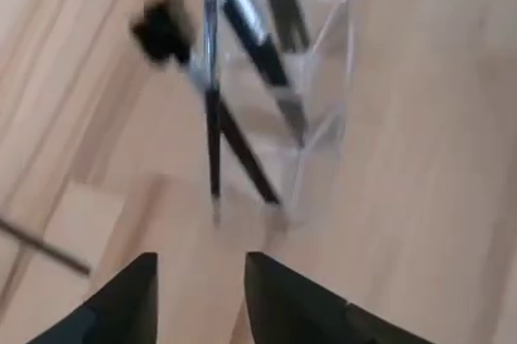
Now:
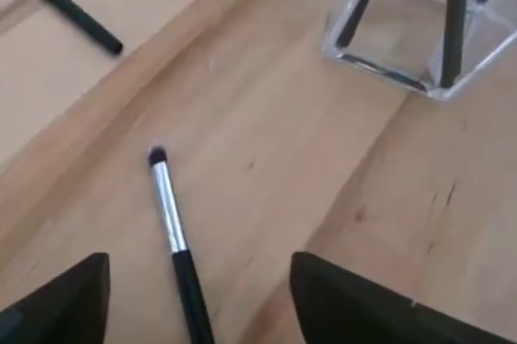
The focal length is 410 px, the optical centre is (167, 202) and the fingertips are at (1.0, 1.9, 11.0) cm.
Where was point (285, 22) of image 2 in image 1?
[182, 205]
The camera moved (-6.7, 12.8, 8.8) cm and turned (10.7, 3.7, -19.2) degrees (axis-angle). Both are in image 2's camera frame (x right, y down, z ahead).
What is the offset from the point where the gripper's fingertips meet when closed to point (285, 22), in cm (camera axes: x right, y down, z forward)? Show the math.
Match in image 1: (182, 205)
Lens distortion: small
Without the rotation = (182, 205) rotated by (-10.7, -3.7, 19.2) degrees = (141, 282)
Disparity in y = 282 - 22 = 260 px
Pixels from centre = 282 - 202 = 80 px
Depth = (focal length × move down - pixels from centre × move ahead) / disparity = (410 × 12.8 - 80 × 8.8) / 260 = (5248 - 704) / 260 = 4544 / 260 = 17.5 cm
Right of the camera = (x - centre x) × depth / focal length = (285 - 167) × 17.5 / 410 = 5.0 cm
Down from the camera = (y - centre y) × depth / focal length = (22 - 202) × 17.5 / 410 = -7.7 cm
From the fingertips = (right, down, depth) - fingertips = (5.0, -7.7, 17.5) - (1.0, 1.9, 11.0) = (4.0, -9.6, 6.5) cm
Between the fingers? no
